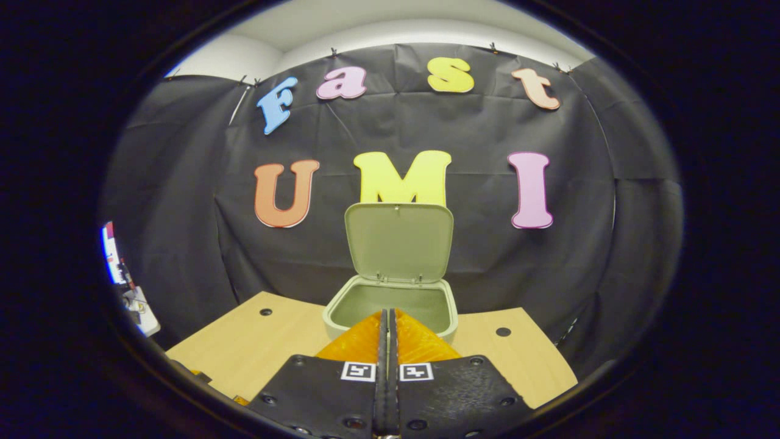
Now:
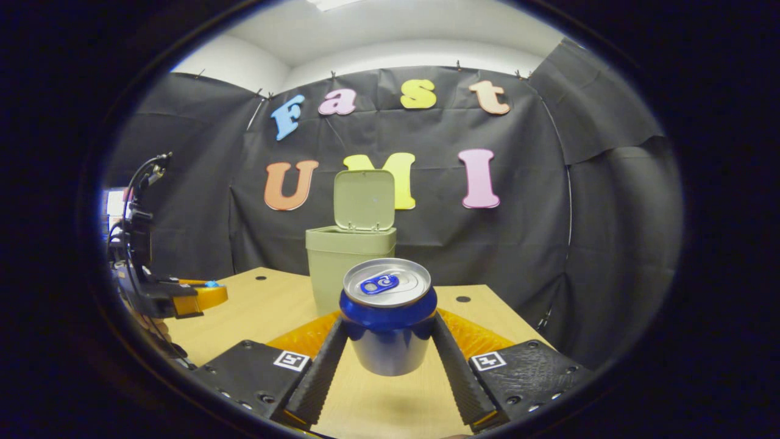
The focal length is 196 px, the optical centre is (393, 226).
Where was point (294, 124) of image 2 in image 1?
[285, 113]
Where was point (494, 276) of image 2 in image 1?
[531, 297]
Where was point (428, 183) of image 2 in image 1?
[469, 194]
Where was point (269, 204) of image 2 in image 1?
[262, 220]
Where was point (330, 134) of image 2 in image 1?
[333, 124]
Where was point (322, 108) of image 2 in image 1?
[320, 92]
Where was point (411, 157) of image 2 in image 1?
[445, 157]
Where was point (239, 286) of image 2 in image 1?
[245, 325]
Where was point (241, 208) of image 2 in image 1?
[231, 223]
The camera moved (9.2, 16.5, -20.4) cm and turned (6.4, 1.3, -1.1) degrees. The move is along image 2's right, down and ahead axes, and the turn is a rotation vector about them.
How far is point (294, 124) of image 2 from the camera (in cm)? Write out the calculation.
In image 1: (285, 113)
Lens distortion: too large to triangulate
Depth by eye ≈ 89.2 cm
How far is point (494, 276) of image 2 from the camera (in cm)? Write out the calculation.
In image 1: (531, 297)
Lens distortion: too large to triangulate
Depth by eye ≈ 76.3 cm
